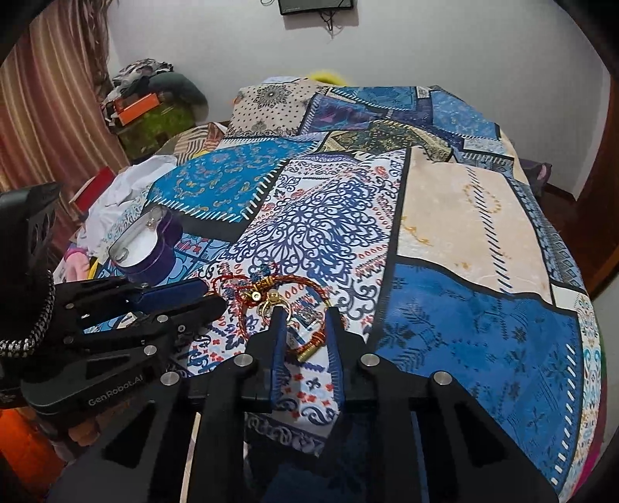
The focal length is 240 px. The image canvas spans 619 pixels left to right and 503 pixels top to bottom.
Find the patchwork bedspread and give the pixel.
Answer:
(464, 232)

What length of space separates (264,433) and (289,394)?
2.3cm

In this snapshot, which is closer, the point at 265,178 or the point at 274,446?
the point at 274,446

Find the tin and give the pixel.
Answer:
(149,248)

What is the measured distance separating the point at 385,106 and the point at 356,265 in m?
0.629

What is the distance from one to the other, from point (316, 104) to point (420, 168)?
17.14 inches

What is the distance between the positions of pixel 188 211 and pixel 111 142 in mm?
1709

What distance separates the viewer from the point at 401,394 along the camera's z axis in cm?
6.0

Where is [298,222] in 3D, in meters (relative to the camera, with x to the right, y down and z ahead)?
(-0.002, -0.026, 0.186)

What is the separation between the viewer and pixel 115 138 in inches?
47.29

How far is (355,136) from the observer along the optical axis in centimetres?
39.4

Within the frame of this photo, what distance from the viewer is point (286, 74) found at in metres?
1.157

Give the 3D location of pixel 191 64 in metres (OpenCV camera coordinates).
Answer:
(-0.778, -1.353, 1.141)

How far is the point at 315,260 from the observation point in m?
0.163

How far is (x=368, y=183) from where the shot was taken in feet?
0.685

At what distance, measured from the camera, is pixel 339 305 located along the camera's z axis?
0.462 feet

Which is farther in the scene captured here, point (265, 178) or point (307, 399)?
point (265, 178)

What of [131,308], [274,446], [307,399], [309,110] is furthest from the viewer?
[309,110]

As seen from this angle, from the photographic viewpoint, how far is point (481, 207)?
0.213m
